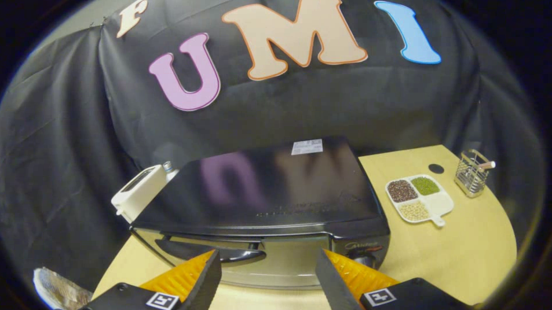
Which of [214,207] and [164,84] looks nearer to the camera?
[214,207]

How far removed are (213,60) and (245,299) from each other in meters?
0.76

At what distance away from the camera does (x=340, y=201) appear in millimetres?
177

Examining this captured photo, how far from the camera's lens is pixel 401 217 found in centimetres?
32.7

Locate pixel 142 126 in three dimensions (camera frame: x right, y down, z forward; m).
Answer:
(-0.609, -0.173, 0.717)

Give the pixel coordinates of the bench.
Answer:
[468,252]

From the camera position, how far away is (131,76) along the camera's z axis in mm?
594

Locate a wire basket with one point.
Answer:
(471, 174)

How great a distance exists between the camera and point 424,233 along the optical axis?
10.38 inches

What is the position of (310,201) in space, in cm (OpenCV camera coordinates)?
(3.6, 5.4, 18.8)

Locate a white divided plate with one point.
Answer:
(442, 201)

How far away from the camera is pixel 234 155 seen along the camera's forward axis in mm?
363

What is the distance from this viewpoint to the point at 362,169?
223mm

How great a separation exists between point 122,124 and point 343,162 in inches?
38.50

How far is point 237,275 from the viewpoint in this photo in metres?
0.22

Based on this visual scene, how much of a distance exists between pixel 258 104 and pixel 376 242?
583 millimetres

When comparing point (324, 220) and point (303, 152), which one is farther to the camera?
point (303, 152)

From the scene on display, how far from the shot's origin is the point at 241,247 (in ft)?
0.54

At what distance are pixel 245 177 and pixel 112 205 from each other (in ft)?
2.78

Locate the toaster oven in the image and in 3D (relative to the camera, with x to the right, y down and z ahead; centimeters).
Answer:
(265,194), at (-1.2, 5.3, 21.9)

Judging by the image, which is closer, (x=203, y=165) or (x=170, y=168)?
(x=203, y=165)
